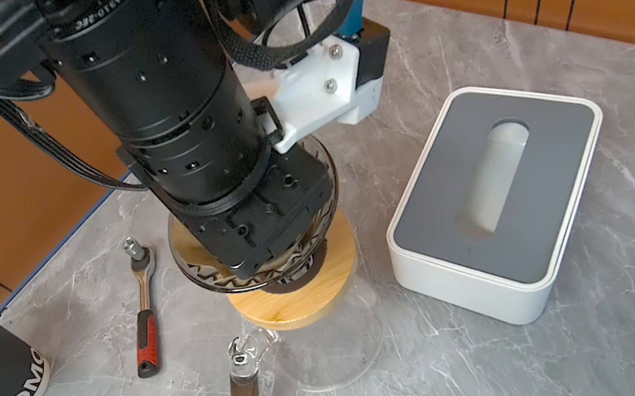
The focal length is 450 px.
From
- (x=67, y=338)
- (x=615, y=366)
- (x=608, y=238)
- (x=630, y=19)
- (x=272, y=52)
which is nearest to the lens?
(x=272, y=52)

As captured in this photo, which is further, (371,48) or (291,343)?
(291,343)

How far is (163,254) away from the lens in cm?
50.8

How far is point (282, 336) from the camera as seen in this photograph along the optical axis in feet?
1.37

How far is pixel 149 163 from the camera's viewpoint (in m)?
0.19

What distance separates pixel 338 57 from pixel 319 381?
25.7 cm

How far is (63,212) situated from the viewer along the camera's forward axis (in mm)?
612

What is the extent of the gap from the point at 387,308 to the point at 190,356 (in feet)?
0.64

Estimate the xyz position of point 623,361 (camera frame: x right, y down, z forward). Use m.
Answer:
(0.221, 0.115, 0.348)

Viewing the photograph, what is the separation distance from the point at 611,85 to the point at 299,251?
1.343 ft

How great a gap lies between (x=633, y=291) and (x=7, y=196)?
668 millimetres

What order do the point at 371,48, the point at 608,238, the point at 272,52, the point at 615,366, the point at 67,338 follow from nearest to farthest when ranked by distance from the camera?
the point at 272,52
the point at 371,48
the point at 615,366
the point at 608,238
the point at 67,338

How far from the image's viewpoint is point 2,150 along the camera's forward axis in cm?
52.6

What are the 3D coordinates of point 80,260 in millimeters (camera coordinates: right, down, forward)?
(-299, 74, 535)

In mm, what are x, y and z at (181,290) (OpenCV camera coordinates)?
(-150, 95, 474)

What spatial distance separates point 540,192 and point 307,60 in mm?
231

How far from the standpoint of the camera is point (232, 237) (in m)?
0.21

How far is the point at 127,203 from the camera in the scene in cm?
57.2

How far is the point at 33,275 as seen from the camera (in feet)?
1.93

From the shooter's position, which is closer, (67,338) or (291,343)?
(291,343)

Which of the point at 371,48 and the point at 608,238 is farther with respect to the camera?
the point at 608,238

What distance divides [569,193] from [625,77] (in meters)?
0.20

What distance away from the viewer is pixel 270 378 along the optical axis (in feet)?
1.30
